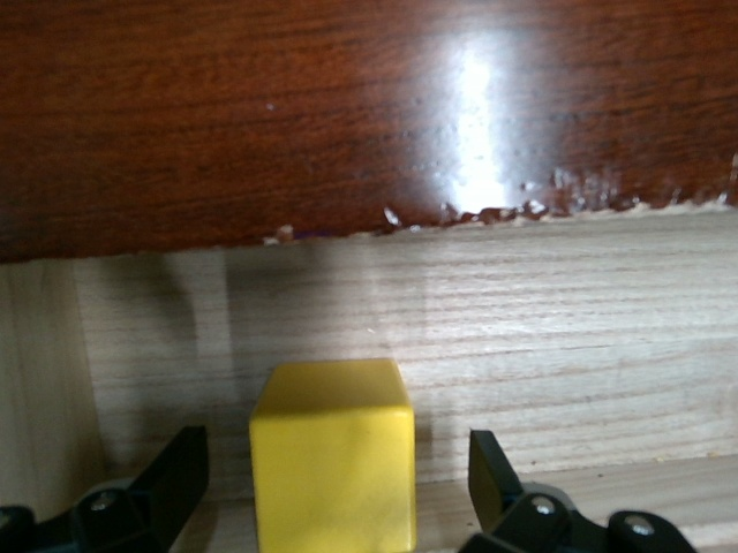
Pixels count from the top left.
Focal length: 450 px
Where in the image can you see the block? x=336, y=455
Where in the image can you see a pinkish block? No pinkish block in this image.
